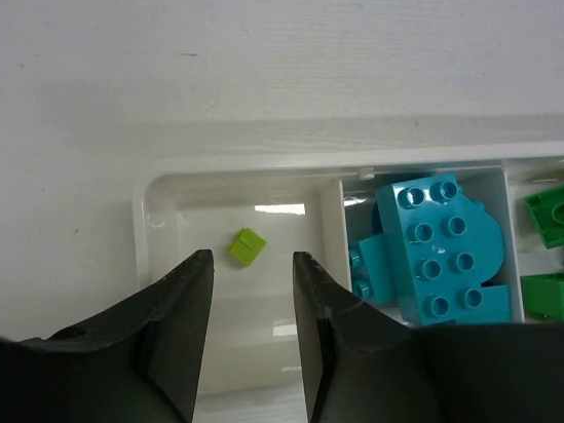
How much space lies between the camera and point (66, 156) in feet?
0.686

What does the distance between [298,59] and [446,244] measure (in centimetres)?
13.5

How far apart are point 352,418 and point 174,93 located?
0.199 meters

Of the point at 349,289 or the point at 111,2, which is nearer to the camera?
the point at 349,289

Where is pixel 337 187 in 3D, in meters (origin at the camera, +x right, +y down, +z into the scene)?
(0.026, -0.011, 0.189)

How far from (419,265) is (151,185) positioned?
0.380 feet

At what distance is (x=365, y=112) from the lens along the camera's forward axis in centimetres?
23.9

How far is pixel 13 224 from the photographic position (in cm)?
20.2

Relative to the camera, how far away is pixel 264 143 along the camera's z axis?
227mm

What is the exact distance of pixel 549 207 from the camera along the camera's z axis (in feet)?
0.770

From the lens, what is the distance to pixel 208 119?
22.3 cm

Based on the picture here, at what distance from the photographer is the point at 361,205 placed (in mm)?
226

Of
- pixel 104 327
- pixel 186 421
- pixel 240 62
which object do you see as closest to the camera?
pixel 104 327

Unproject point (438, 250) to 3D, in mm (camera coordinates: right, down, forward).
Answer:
(68, 17, 175)

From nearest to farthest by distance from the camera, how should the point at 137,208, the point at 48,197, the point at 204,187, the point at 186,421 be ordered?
the point at 186,421, the point at 137,208, the point at 204,187, the point at 48,197

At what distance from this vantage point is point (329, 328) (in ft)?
0.262

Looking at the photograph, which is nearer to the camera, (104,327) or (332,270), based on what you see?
(104,327)

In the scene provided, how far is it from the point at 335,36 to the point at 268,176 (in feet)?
0.385

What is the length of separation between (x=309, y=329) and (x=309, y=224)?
0.405 feet

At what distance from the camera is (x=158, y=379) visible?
80 millimetres

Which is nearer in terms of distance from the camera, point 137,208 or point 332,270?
point 137,208

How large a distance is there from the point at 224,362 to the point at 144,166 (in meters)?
0.114

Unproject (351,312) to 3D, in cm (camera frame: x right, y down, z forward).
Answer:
(1.5, 2.2, 8.8)
